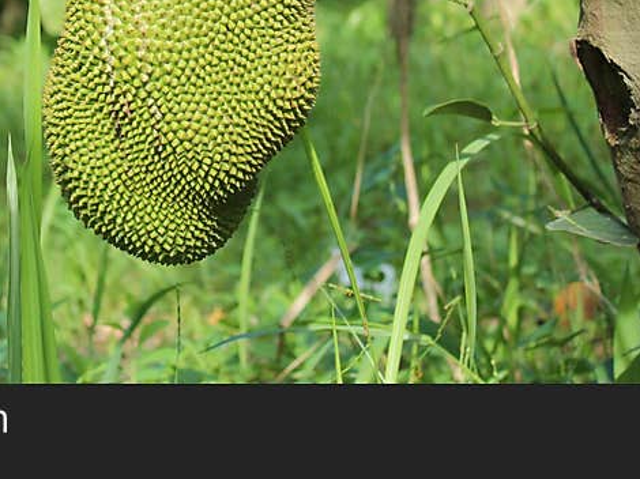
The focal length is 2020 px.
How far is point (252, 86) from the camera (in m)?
1.492
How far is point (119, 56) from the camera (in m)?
1.498
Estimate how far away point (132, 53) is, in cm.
149.3
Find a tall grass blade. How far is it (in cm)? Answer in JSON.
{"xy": [29, 222], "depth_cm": 154.6}
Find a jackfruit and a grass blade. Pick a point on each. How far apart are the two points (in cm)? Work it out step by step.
Jackfruit: pixel (177, 38), depth ≈ 147.6 cm
Grass blade: pixel (420, 246), depth ≈ 181.9 cm
Gap across the image ≈ 28.9 cm
Depth gap = 181.9 - 147.6 = 34.3 cm
Total distance = √(gap across the image² + depth gap²) = √(28.9² + 34.3²) = 44.9 cm
